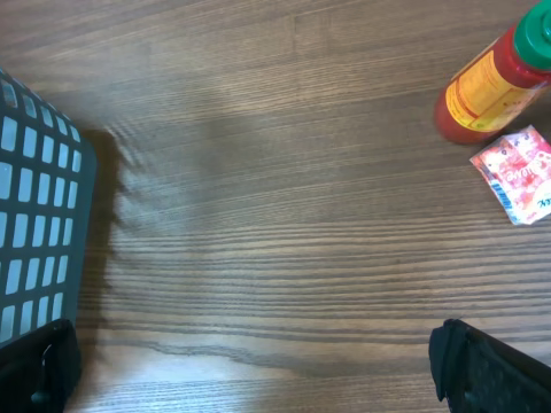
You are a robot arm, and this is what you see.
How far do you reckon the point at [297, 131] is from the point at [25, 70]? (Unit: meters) Around 0.34 m.
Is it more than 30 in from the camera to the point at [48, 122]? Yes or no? no
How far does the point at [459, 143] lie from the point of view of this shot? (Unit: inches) Approximately 14 in.
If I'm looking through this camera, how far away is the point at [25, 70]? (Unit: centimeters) The point at [25, 70] sits about 44 cm away.
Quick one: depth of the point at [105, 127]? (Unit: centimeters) The camera is 42 cm from the point at [105, 127].
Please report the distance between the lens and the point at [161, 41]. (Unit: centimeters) 42 cm.
